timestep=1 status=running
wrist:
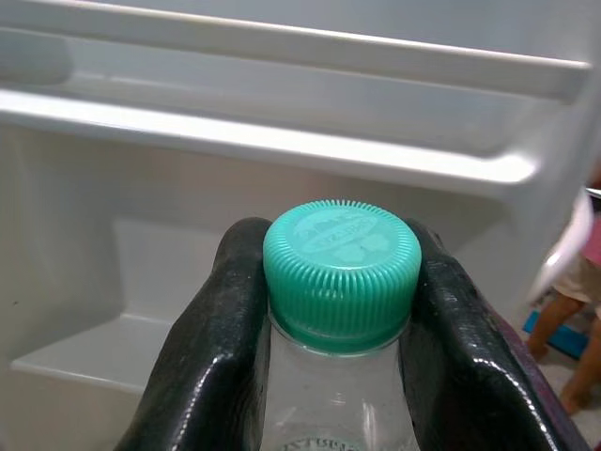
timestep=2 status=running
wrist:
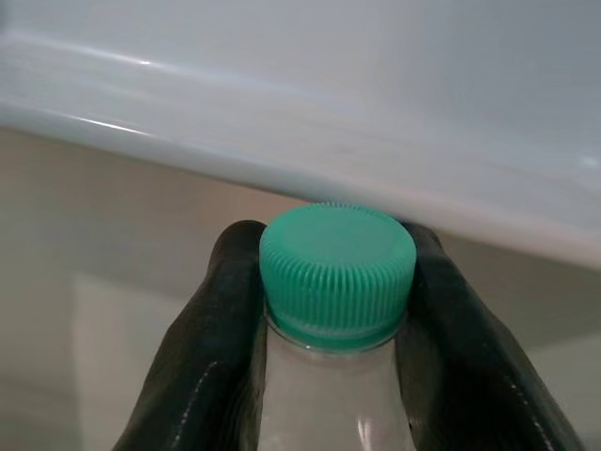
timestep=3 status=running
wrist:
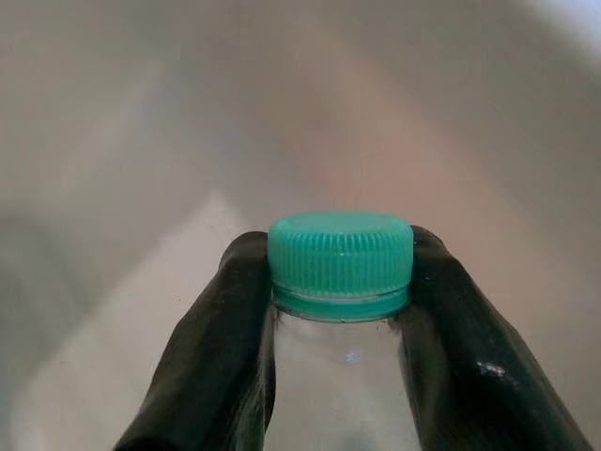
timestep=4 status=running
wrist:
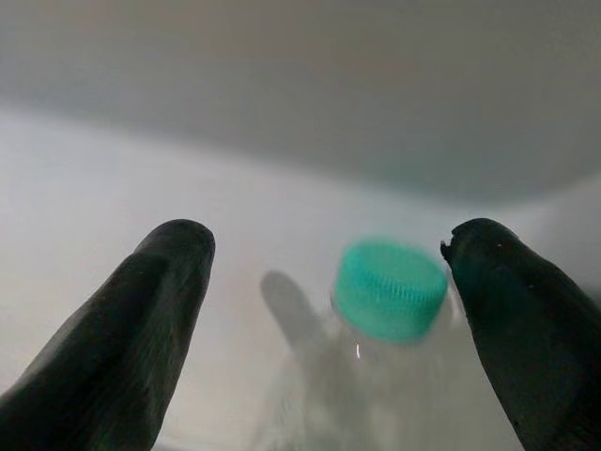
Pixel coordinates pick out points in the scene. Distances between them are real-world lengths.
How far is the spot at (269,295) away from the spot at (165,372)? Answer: 11.6 centimetres.
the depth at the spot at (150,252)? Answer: 7.4 centimetres.
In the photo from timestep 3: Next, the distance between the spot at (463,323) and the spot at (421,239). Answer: 2.3 centimetres.
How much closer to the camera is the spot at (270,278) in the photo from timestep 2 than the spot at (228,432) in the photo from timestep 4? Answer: 13.6 centimetres.
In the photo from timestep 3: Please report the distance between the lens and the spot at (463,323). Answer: 6.0 centimetres.
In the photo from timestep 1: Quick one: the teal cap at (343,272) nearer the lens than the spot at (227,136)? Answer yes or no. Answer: Yes.
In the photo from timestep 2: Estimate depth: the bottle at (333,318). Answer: 6.6 centimetres.
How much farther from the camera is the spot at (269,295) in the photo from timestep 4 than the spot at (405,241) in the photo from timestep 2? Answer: 11.4 centimetres.
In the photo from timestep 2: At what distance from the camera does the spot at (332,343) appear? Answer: 6.8 centimetres.
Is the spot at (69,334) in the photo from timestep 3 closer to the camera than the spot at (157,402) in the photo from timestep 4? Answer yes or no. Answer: No.
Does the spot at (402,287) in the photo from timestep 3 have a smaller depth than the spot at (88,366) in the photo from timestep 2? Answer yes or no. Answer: Yes.
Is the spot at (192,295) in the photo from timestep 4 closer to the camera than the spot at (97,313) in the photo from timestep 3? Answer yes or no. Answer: Yes.
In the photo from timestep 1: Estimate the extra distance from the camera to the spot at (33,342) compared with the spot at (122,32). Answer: 13.4 centimetres.
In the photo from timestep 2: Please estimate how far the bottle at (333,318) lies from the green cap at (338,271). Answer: 0.9 centimetres.
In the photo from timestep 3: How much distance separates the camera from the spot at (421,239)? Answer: 7.9 centimetres.
